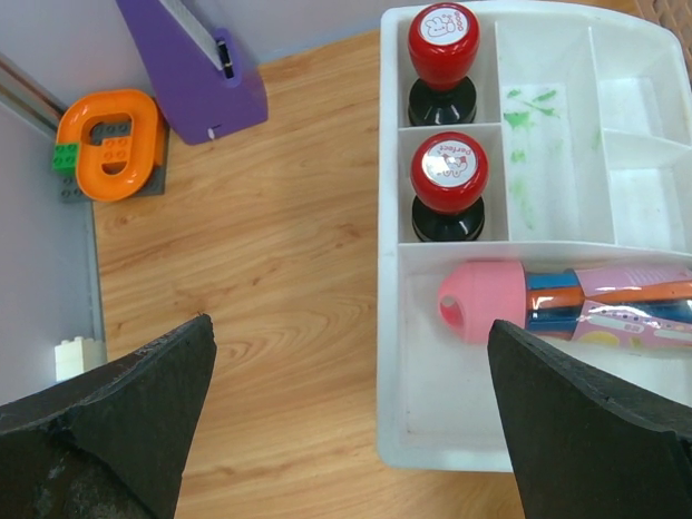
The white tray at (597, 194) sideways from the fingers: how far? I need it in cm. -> Right 13.3 cm.
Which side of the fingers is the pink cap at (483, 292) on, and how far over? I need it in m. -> Right 0.062 m.
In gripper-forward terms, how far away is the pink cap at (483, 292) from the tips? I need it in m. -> 0.057 m.
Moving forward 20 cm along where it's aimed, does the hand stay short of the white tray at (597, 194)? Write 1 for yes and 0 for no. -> 0
